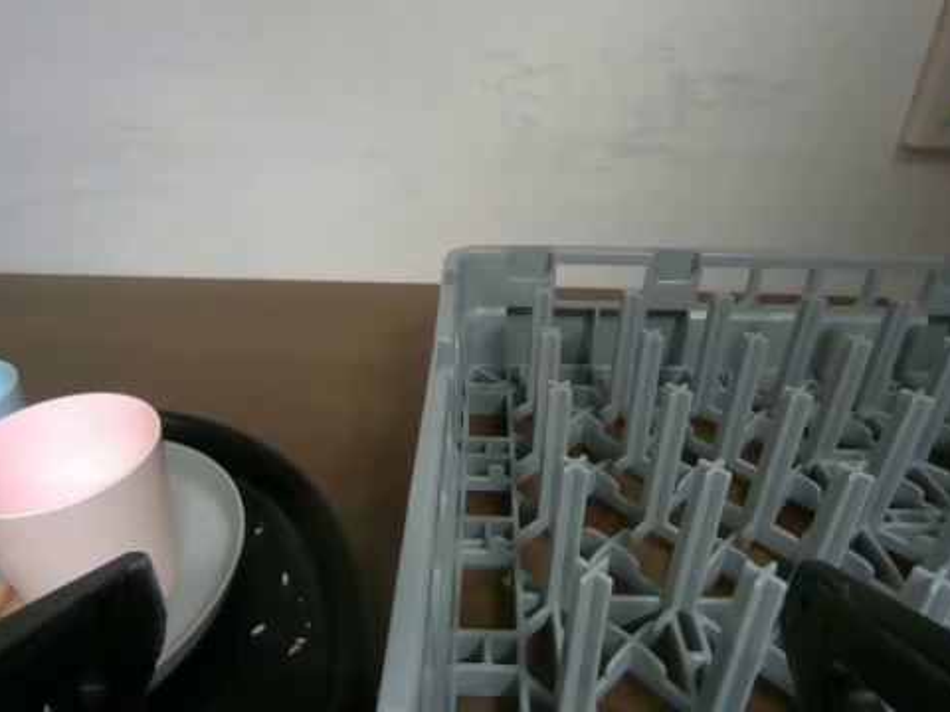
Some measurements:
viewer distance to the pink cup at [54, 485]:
0.282 m
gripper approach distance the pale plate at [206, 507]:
0.201 m
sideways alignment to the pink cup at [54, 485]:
left: 0.182 m
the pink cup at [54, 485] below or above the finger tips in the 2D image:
above
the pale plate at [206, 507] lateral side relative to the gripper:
left
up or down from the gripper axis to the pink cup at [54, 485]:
down
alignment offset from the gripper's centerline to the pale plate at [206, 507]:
left: 0.137 m, then down: 0.142 m
